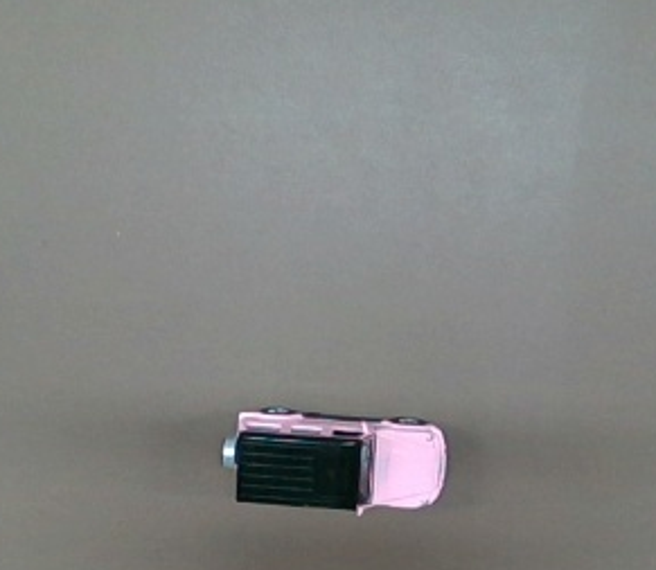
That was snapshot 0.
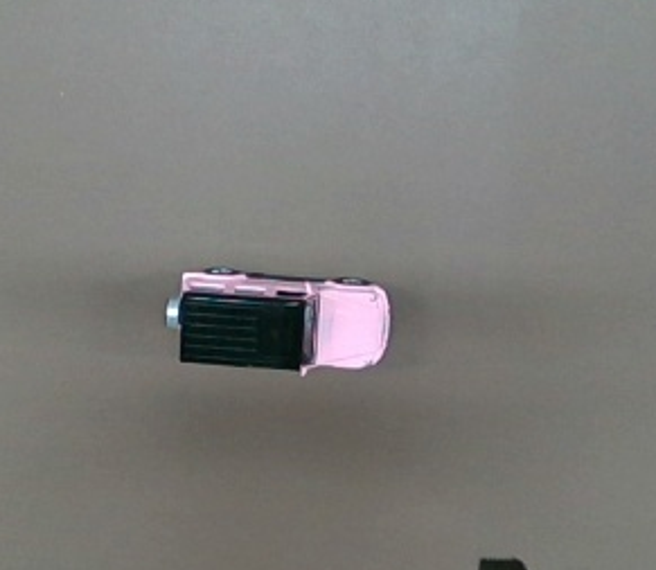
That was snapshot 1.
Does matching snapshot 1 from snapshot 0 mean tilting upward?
no
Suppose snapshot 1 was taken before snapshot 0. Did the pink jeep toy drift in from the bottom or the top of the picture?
the top
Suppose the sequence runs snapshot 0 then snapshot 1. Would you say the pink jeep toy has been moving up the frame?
yes
